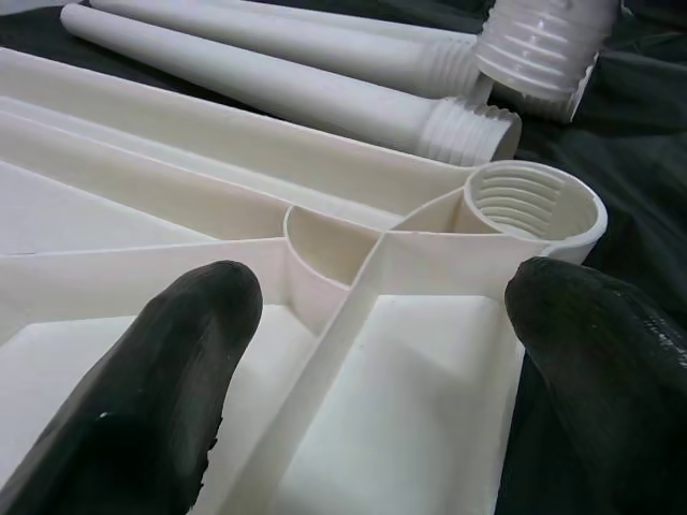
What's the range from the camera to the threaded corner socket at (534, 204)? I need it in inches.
6.8in, roughly.
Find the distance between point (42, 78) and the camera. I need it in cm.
Roughly 23.5cm from the viewpoint.
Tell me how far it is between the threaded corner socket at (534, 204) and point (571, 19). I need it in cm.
Best guess: 7.9cm.
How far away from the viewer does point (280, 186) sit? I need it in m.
Close to 0.203m.
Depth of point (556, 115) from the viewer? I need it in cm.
Its depth is about 26.9cm.
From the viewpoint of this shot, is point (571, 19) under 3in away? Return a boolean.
false
